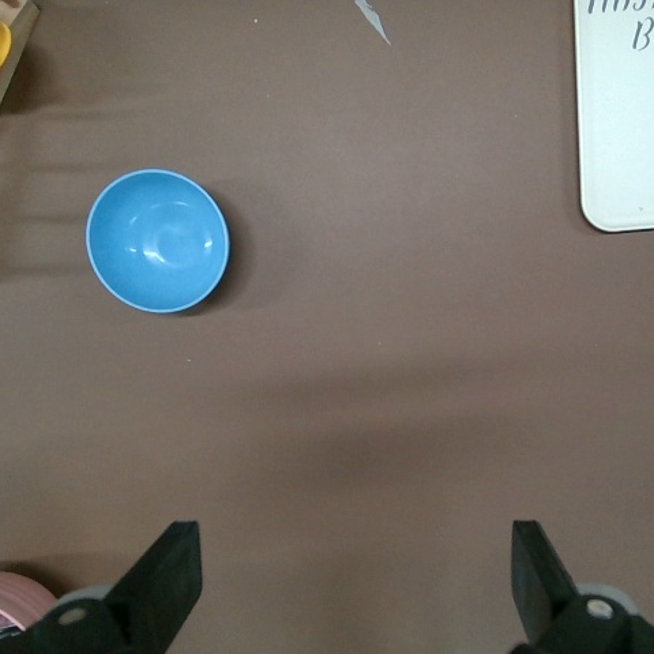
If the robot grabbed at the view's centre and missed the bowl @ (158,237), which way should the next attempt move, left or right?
Left
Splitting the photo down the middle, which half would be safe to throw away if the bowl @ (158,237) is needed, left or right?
Right
